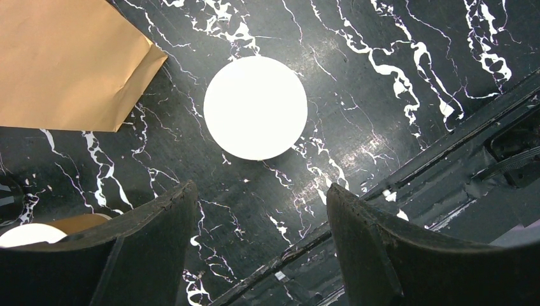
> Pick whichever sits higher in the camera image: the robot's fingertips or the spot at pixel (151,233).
the robot's fingertips
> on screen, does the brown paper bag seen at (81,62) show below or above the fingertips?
above
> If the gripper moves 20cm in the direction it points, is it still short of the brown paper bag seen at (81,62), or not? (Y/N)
N
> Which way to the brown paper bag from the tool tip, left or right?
left
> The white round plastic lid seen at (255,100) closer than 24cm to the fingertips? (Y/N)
Y
